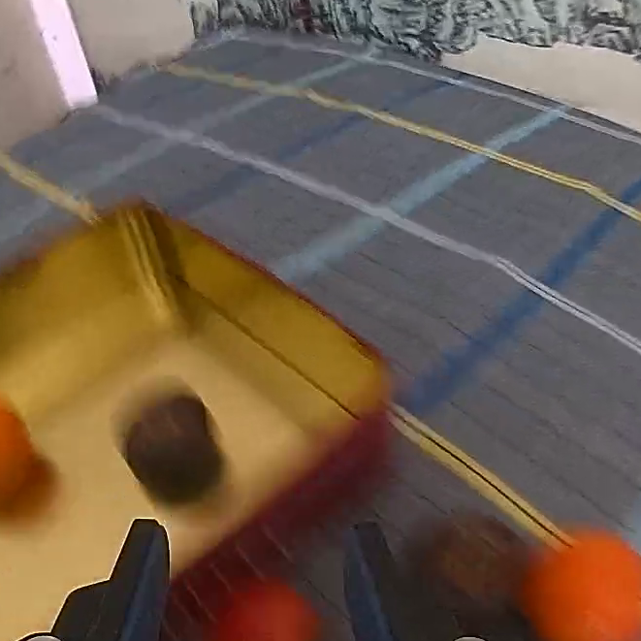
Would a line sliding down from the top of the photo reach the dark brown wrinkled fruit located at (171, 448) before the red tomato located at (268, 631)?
yes

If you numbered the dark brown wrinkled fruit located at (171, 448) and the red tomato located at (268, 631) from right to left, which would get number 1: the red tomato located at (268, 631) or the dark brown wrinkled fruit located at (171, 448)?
the red tomato

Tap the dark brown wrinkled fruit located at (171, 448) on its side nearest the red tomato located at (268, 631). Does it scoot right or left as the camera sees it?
left

